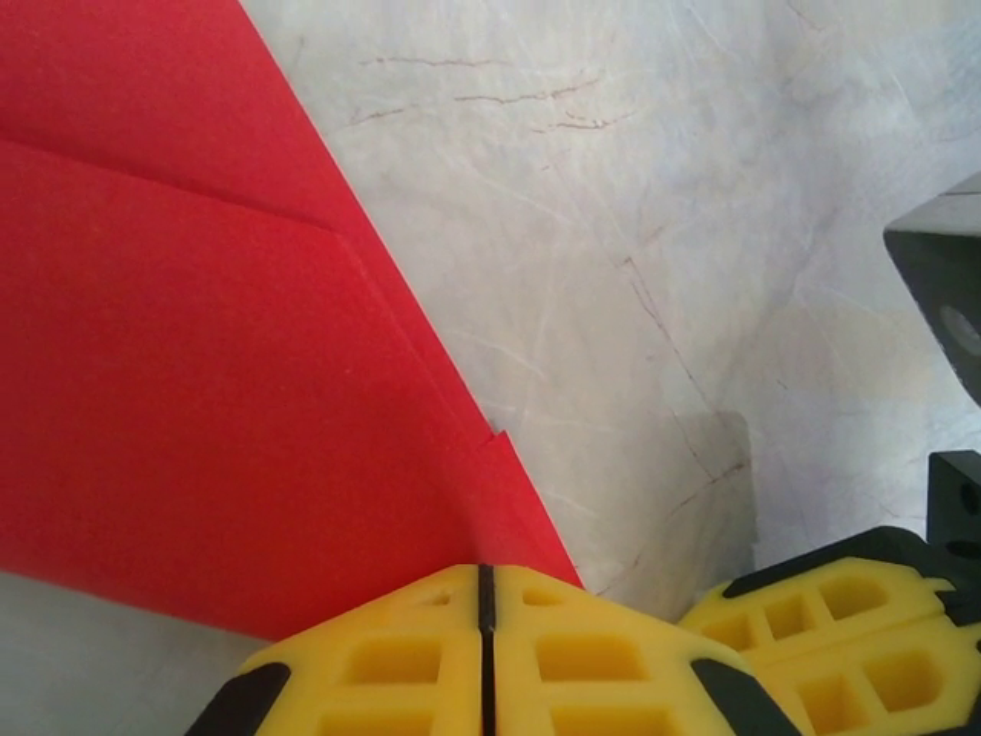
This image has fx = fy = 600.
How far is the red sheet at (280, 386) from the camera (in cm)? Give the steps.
Real size ≈ 5.0 cm
Opposite edges: (215, 625), (324, 230)
Size in the image = √((324 − 215)² + (625 − 230)²) = 410 px
Distance from the camera = focal length × real size ÷ size in the image = 600 × 5.0 ÷ 410 = 7.3 cm
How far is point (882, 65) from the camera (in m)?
0.154
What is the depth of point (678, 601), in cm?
12.7
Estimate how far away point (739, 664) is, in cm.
6.2
